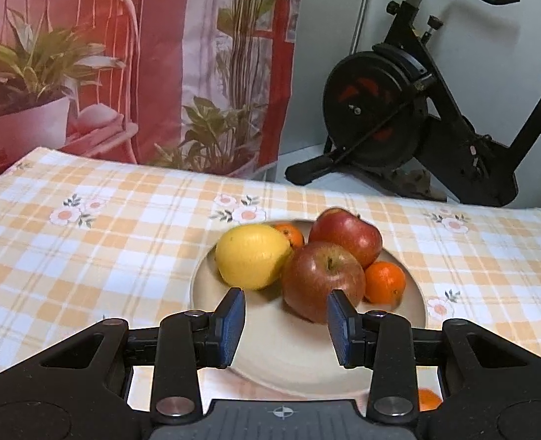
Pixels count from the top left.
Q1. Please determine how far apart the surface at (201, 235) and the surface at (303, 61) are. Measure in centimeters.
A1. 124.5

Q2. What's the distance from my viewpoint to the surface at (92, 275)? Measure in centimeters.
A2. 31.4

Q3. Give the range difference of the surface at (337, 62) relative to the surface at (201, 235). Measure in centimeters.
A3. 112.5

